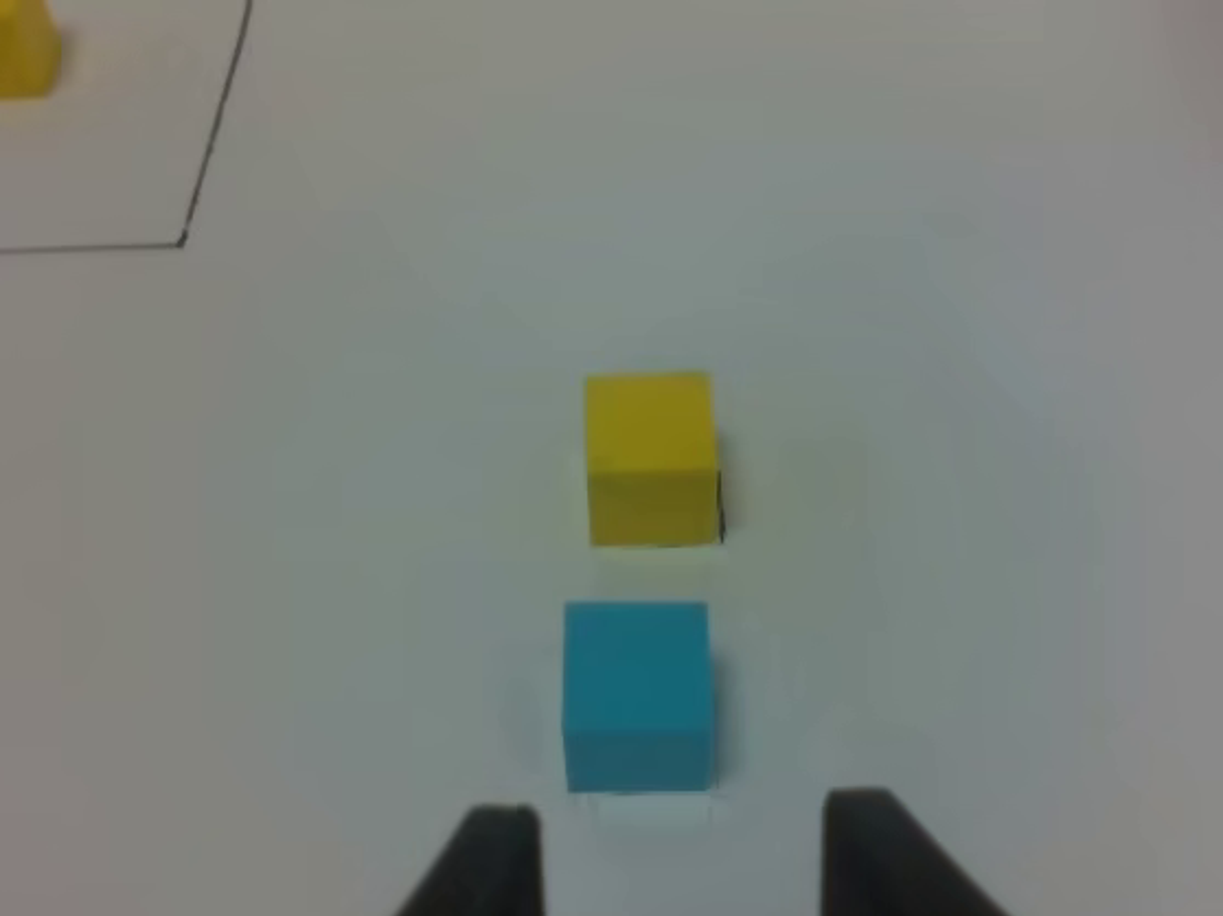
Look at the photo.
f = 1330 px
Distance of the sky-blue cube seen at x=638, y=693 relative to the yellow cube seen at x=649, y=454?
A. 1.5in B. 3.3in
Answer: B
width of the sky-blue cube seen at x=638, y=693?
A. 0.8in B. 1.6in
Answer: B
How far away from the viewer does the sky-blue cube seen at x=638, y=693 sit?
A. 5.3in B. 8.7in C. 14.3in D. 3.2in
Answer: C
